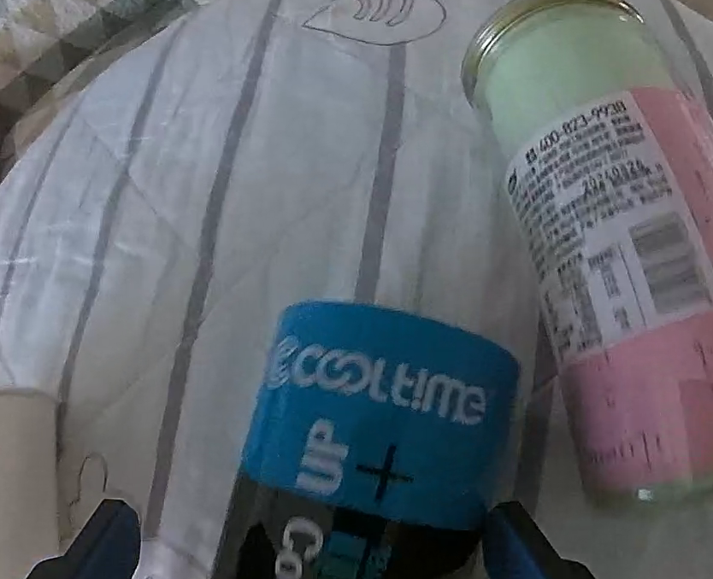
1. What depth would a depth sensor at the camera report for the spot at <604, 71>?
11.1 cm.
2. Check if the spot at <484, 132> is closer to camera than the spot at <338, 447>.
No.
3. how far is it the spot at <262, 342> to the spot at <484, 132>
11.1 cm.
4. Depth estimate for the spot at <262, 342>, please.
18.0 cm.
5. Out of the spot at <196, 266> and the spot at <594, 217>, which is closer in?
The spot at <594, 217>.
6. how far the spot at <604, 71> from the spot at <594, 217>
4.0 cm.
